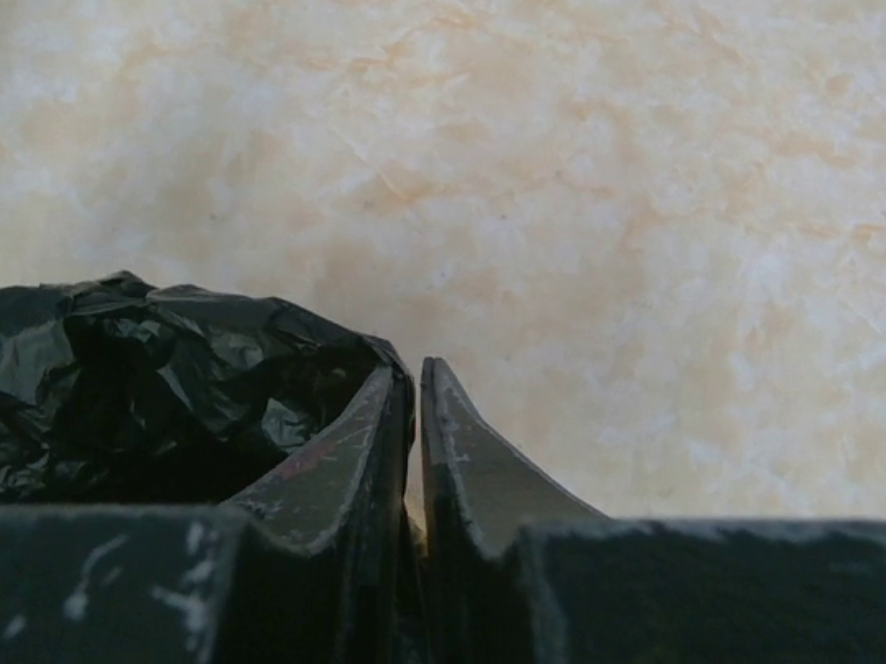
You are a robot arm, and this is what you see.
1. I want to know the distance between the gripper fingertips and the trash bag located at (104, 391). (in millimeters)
66 mm
